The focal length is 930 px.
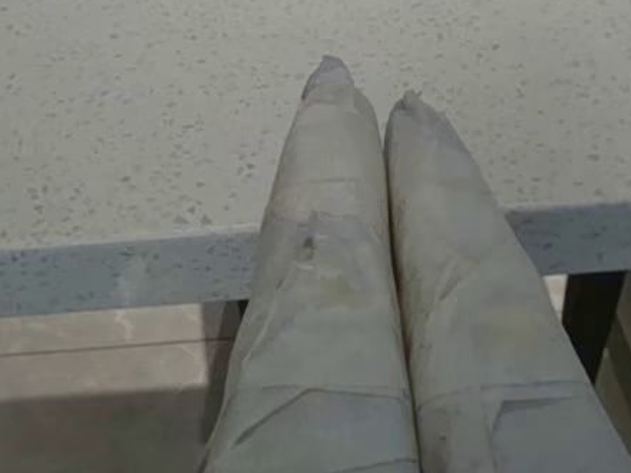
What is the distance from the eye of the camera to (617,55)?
380mm

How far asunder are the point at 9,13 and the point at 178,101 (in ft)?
0.363

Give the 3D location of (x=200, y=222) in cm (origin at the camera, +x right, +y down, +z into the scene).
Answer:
(-4.1, -0.5, 32.2)

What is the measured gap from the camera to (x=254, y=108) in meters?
0.367

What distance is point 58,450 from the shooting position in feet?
4.156

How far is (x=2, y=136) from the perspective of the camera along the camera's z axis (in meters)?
0.361

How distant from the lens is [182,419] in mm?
1297

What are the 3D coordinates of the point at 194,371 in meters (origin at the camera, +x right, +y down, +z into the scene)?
(-0.178, 0.196, 1.349)

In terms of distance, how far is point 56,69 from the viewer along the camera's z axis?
0.389m

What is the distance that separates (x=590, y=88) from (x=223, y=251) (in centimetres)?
16.2

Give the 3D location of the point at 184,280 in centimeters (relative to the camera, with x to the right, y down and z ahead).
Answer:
(-4.7, 1.5, 32.7)

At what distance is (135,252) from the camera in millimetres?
319

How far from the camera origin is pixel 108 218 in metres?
0.326

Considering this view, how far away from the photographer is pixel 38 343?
4.559ft
